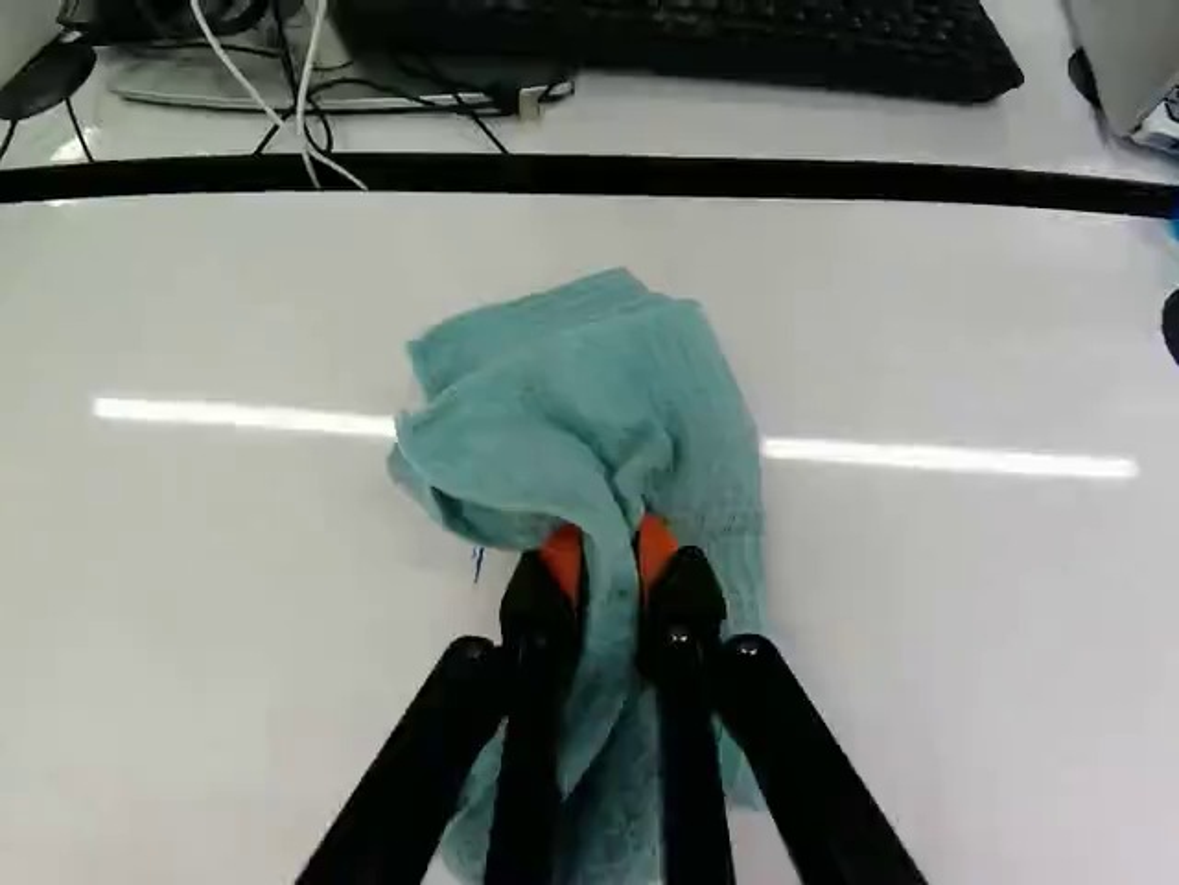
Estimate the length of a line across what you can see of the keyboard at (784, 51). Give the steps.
Real size ≈ 40.1 cm
Endpoints: (406, 51), (1010, 51)
Apparent size = 1010 - 406 = 604 px
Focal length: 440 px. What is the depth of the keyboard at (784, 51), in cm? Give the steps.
Depth = focal length × real size / apparent size = 440 × 40.1 / 604 = 29.2 cm
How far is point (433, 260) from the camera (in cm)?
26.2
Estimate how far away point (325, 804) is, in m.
0.179
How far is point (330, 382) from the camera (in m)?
0.238
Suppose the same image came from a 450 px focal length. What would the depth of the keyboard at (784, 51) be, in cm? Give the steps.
Depth = focal length × real size / apparent size = 450 × 40.1 / 604 = 29.9 cm
